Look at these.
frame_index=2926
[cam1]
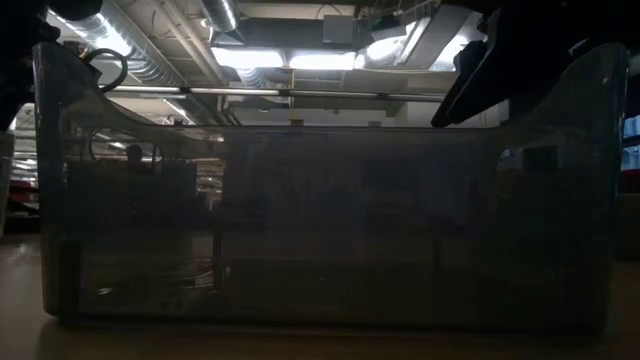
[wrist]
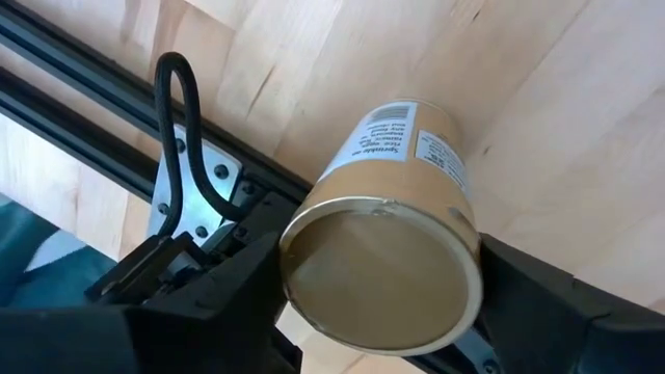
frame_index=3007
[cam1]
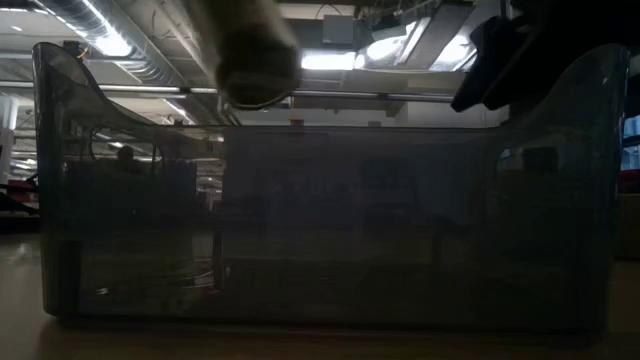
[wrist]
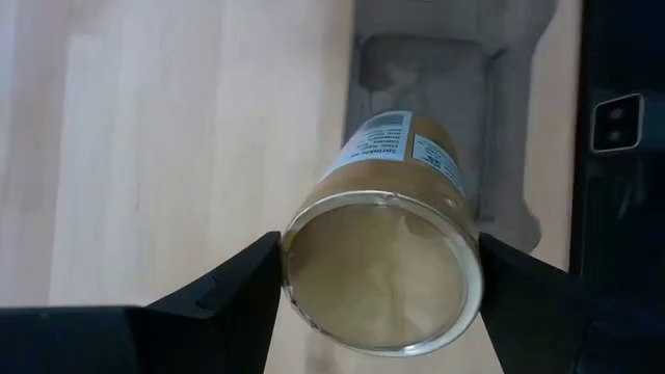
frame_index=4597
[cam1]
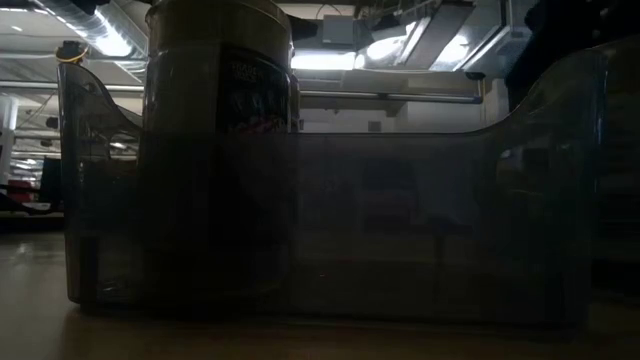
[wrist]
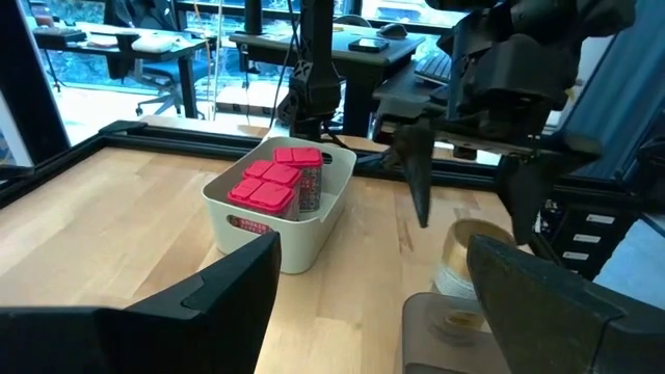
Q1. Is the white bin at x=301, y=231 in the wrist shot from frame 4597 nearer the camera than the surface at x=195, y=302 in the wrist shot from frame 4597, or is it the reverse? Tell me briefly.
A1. The surface at x=195, y=302 in the wrist shot from frame 4597 is closer to the camera.

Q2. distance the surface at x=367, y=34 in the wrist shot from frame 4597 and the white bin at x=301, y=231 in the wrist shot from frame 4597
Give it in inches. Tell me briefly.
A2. Best guess: 38.3in.

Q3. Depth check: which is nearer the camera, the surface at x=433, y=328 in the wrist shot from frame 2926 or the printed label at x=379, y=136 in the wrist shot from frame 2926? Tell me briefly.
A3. That would be the surface at x=433, y=328 in the wrist shot from frame 2926.

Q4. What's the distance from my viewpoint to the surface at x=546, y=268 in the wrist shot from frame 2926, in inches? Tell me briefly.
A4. It's 3.1in away.

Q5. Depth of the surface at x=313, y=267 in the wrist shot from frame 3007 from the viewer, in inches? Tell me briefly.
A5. Roughly 3.8in.

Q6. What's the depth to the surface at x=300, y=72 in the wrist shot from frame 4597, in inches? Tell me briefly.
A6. 20.5in from the camera.

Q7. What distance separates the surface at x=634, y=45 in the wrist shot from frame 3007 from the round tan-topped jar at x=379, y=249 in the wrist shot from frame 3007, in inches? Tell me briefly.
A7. I'd say 13.8in.

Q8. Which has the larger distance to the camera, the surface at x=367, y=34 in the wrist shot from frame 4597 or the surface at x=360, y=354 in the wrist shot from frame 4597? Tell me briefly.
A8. The surface at x=367, y=34 in the wrist shot from frame 4597 is the farther one.

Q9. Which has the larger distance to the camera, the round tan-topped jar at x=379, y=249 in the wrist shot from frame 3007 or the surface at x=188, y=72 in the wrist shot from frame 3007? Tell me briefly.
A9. The farther one is the surface at x=188, y=72 in the wrist shot from frame 3007.

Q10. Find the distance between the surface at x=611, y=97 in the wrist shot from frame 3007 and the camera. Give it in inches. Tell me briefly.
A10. Roughly 11.3in.

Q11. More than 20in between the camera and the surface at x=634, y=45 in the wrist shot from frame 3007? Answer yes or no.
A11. No

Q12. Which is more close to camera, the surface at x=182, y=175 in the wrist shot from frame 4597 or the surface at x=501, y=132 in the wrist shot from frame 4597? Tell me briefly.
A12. It looks like the surface at x=501, y=132 in the wrist shot from frame 4597 is nearer.

